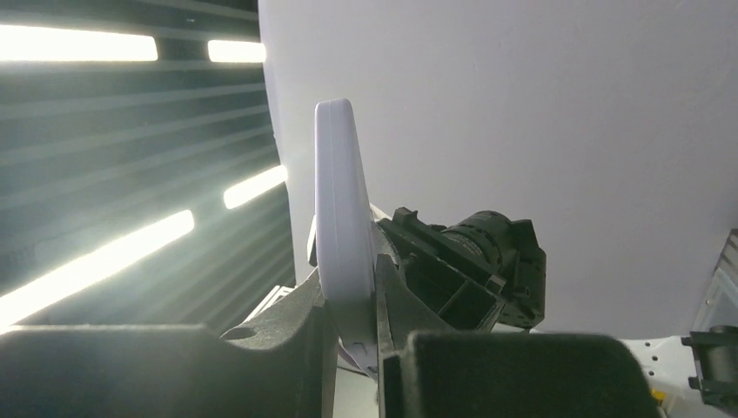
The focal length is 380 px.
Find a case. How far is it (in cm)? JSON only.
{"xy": [342, 200], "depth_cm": 10.6}
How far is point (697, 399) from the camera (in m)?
0.422
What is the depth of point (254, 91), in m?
2.868
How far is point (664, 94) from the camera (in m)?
0.586
